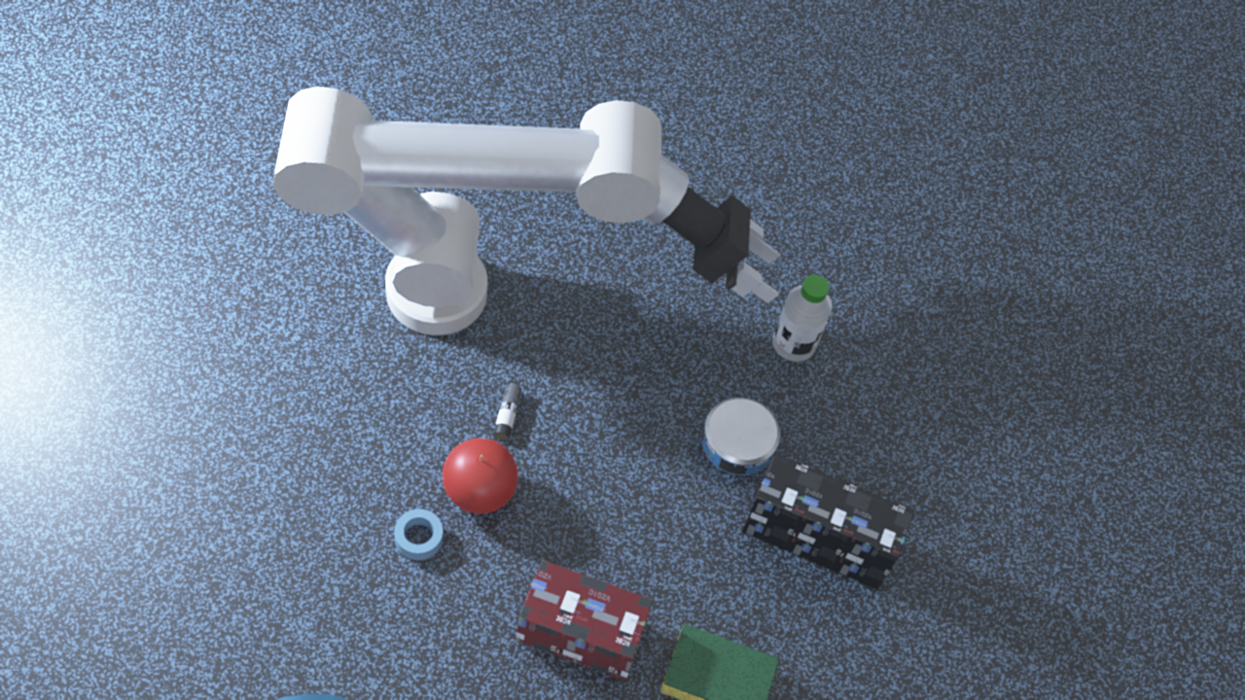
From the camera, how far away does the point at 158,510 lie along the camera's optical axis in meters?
1.593

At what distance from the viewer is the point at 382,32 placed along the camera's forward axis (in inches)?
77.56

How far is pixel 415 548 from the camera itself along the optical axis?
1.580 m

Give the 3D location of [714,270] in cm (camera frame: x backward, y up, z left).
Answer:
(-166.1, 8.8, -10.2)

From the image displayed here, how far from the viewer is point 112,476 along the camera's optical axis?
1.608 m

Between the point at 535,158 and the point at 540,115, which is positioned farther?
the point at 540,115

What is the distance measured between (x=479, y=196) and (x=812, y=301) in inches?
17.53

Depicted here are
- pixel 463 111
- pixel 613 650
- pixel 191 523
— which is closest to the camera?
pixel 613 650

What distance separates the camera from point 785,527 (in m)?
1.601

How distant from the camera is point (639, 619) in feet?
4.965

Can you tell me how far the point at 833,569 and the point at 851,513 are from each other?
90 mm

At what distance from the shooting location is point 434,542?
1586mm

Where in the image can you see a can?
(740, 436)

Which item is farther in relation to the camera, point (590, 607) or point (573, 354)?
point (573, 354)

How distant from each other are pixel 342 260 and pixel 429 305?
0.149 metres

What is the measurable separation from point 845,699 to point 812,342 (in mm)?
414

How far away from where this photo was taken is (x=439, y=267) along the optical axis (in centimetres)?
163.5

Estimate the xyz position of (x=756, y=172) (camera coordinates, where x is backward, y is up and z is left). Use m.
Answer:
(-1.913, 0.227, -0.171)
